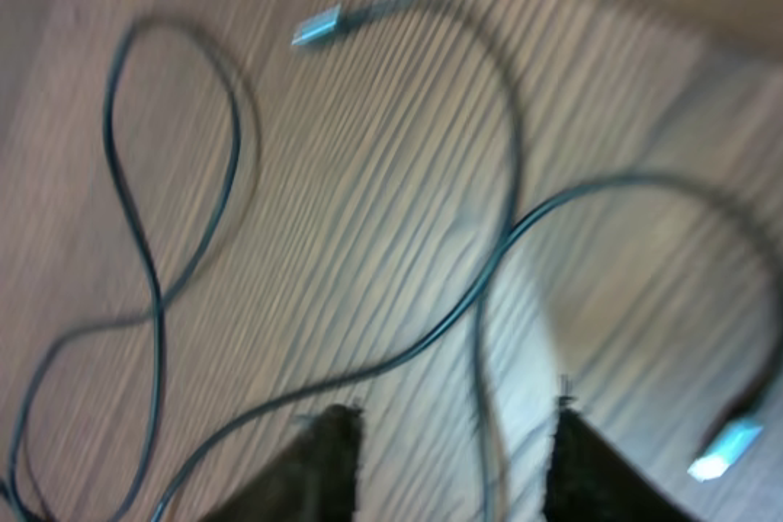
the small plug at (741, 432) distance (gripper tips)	5.9in
